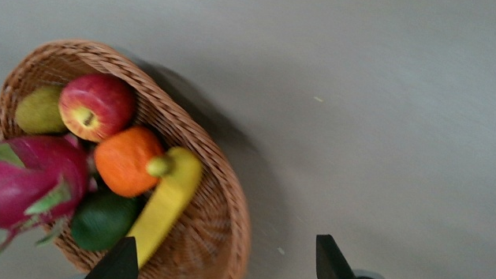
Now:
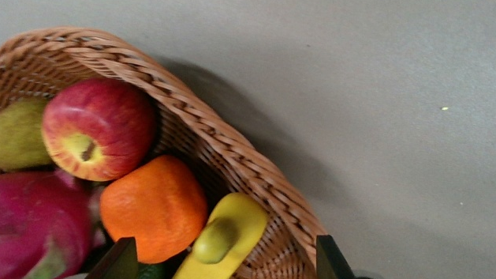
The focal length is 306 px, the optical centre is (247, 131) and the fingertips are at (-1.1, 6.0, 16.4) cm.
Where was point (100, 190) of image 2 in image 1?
[94, 149]
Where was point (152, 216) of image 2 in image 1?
[128, 161]
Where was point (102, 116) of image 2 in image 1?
[99, 97]
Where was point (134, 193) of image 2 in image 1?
[117, 146]
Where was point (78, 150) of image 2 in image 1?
[82, 119]
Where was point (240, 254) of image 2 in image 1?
[184, 186]
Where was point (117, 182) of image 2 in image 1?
[106, 140]
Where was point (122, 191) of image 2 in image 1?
[109, 145]
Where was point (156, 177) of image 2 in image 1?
[132, 137]
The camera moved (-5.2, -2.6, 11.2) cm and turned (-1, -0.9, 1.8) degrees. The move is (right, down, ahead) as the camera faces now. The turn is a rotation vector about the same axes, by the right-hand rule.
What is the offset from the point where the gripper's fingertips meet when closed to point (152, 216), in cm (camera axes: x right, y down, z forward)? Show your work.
Same point in image 1: (128, 161)
Lens distortion: small
With the camera's turn undone = (128, 161) rotated by (1, 0.9, -1.8) degrees = (135, 159)
Shift in y = 159 − 216 = -57 px
Pixels from centre = 159 − 131 = 28 px
Depth = (focal length × move down − pixels from centre × move ahead) / shift = (306 × (-2.6) − 28 × 11.2) / (-57) = (-795.6 − 313.6) / (-57) = -1109.2 / (-57) = 19.5 cm
Right of the camera = (x − centre x) × depth / focal length = (152 − 247) × 19.5 / 306 = -6.1 cm
Down from the camera = (y − centre y) × depth / focal length = (216 − 131) × 19.5 / 306 = 5.4 cm
From the fingertips = (right, down, depth) − fingertips = (-6.1, 5.4, 19.5) − (-1.1, 6.0, 16.4) = (-5.0, -0.6, 3.1) cm
Between the fingers? no
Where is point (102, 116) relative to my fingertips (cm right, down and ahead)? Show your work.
Same point in image 1: (99, 97)
Lens distortion: small
With the camera's turn undone = (99, 97) rotated by (1, 0.9, -1.8) degrees = (104, 96)
Shift in y = 96 − 116 = -20 px
Pixels from centre = 96 − 131 = -35 px
Depth = (focal length × move down − pixels from centre × move ahead) / shift = (306 × (-2.6) − (-35) × 11.2) / (-20) = (-795.6 − (-392)) / (-20) = -403.6 / (-20) = 20.2 cm
Right of the camera = (x − centre x) × depth / focal length = (102 − 247) × 20.2 / 306 = -9.6 cm
Down from the camera = (y − centre y) × depth / focal length = (116 − 131) × 20.2 / 306 = -1.0 cm
From the fingertips = (right, down, depth) − fingertips = (-9.6, -1.0, 20.2) − (-1.1, 6.0, 16.4) = (-8.5, -7.0, 3.8) cm
Between the fingers? no
